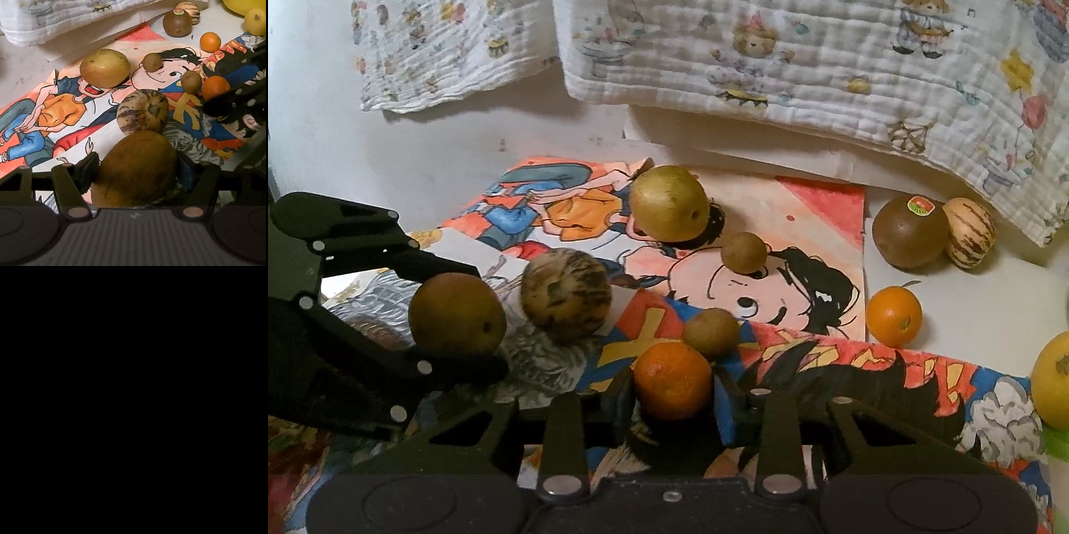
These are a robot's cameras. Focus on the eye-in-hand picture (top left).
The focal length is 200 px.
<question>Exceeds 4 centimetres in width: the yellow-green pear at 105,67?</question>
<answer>yes</answer>
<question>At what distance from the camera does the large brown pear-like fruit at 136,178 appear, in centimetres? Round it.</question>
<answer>About 12 centimetres.</answer>
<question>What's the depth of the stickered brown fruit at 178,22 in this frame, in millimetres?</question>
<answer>Approximately 325 millimetres.</answer>
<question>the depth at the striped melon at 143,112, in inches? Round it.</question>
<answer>7 inches from the camera.</answer>
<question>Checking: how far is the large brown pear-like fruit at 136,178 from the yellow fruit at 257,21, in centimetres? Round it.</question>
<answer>roughly 33 centimetres</answer>
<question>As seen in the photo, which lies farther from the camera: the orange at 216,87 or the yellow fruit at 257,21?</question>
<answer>the yellow fruit</answer>
